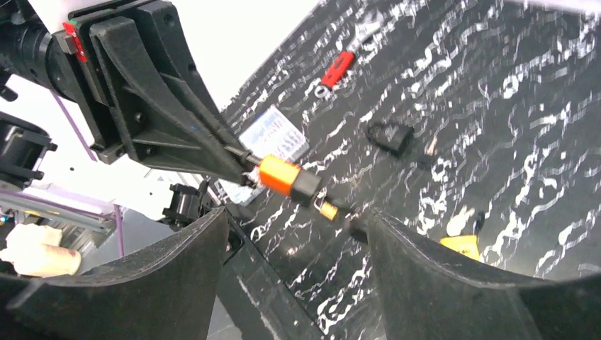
distance camera pixel (389,307)
In cm, please. -> 11.2 centimetres
Does pixel (32,170) sit beyond the 80 centimetres mark from the camera? -> no
What's the depth to pixel (396,30)? In cm, please. -> 69.7 centimetres
Pixel (144,88) from pixel (94,222), distance? In cm, please. -> 79.2 centimetres
